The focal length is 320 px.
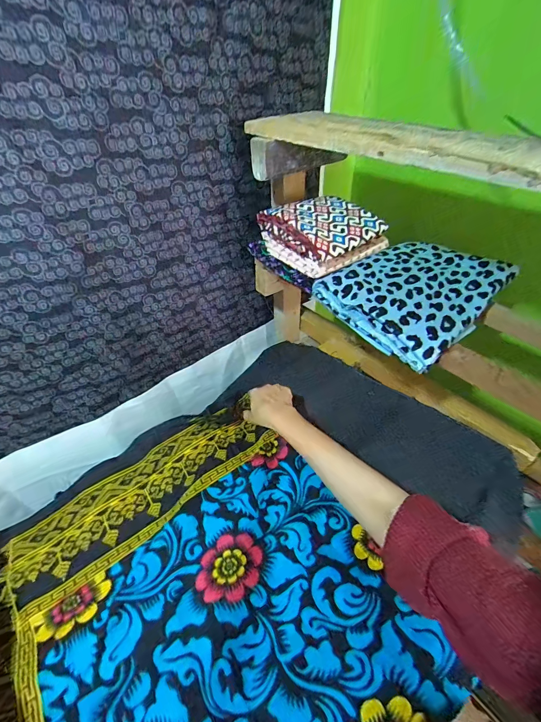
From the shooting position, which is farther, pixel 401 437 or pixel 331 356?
pixel 331 356

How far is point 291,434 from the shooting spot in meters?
0.49

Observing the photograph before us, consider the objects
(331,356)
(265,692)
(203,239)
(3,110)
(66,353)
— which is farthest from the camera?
(331,356)

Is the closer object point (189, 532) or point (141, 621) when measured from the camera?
point (141, 621)

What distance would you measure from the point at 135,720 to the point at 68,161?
24.91 inches

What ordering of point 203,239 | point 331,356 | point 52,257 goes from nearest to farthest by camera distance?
point 52,257
point 203,239
point 331,356

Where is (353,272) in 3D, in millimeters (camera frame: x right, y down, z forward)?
(130, -138, 504)

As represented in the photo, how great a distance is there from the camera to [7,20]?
13.32 inches

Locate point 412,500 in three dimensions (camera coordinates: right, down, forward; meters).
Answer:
(0.155, 0.153, 0.354)

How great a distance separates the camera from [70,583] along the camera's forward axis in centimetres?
41.9

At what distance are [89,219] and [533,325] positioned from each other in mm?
668

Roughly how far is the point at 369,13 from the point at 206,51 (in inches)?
16.12

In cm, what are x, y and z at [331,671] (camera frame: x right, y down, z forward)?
(6.2, 31.6, 32.9)

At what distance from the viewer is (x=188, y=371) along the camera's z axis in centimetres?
80.8

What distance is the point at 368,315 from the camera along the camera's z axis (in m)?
0.45

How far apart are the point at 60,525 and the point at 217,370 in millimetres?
466

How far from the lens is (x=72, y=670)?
13.61 inches

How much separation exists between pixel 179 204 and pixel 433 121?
19.82 inches

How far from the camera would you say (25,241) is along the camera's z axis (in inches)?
17.31

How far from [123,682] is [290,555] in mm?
213

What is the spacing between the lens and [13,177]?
39.8cm

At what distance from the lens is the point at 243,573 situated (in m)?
0.40

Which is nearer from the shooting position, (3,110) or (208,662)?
(208,662)
